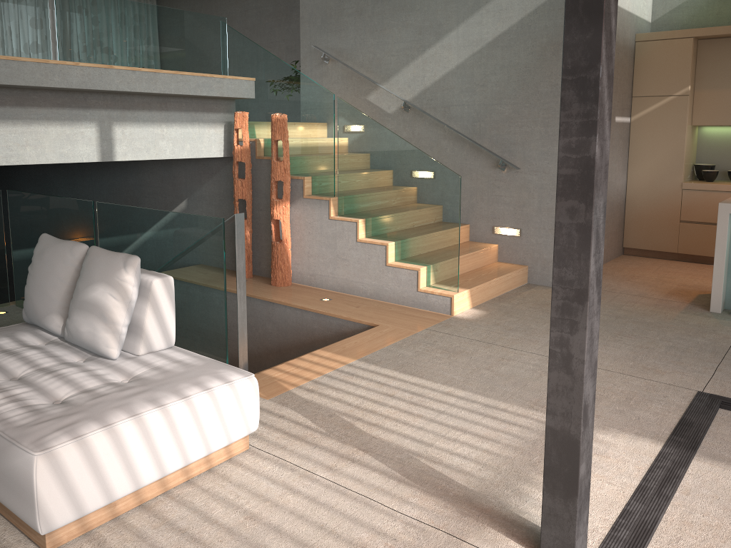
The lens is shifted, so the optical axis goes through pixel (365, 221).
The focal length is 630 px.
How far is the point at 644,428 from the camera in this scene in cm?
314

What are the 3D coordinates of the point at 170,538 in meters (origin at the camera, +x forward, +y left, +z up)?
(2.28, 0.71, -1.15)

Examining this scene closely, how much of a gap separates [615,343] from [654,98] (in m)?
3.86

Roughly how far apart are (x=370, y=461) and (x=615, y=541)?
104 cm

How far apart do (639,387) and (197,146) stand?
4325 mm

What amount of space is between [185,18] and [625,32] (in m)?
4.63

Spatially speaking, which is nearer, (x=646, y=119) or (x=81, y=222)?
(x=81, y=222)

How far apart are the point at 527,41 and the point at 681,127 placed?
7.81 feet

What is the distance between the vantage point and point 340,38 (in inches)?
285

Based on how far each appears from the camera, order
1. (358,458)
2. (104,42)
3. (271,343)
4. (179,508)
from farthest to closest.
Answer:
(271,343) > (104,42) > (358,458) > (179,508)

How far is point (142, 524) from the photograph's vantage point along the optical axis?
2.36 metres

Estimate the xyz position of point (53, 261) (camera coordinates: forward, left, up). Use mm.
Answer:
(3333, 1650, -214)

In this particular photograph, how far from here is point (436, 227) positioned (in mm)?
5151

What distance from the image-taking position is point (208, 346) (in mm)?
3710

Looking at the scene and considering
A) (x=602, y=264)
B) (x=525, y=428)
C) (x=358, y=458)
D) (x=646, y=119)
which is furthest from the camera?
(x=646, y=119)

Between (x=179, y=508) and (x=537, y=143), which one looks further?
(x=537, y=143)

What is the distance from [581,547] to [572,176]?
127 centimetres

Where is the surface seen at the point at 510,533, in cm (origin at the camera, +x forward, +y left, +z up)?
(232, -53, -115)

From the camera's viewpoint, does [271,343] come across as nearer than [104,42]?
No

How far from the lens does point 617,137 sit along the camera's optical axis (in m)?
7.01

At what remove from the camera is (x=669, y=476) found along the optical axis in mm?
2697

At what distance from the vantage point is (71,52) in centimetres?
492

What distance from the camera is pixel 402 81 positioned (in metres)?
6.77
